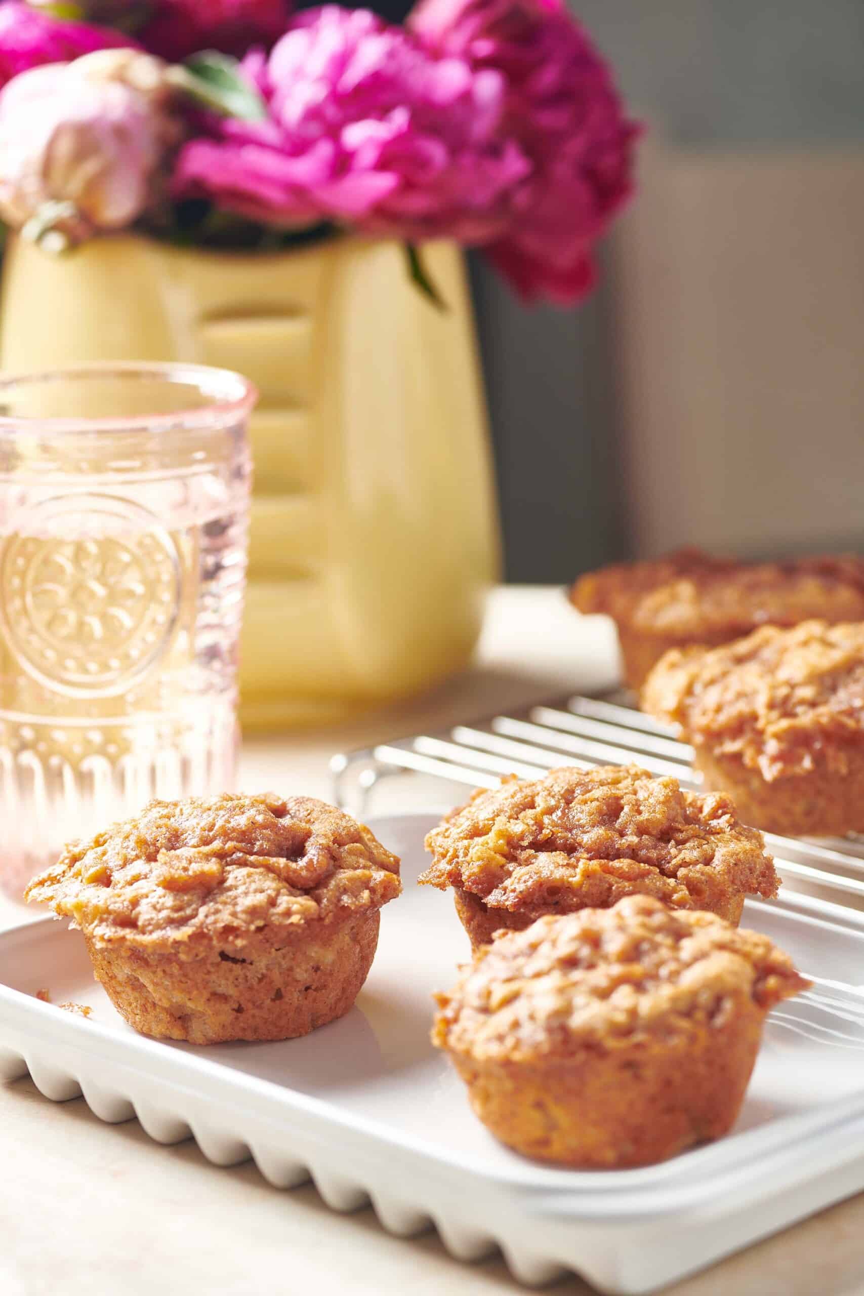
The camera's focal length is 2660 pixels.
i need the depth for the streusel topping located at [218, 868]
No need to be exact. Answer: 0.63 m
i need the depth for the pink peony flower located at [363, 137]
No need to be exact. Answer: 0.85 m
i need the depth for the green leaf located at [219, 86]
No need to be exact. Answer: 0.89 m
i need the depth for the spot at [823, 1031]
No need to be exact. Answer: 0.63 m
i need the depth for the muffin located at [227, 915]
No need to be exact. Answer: 0.62 m
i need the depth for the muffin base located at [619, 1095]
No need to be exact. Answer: 0.55 m
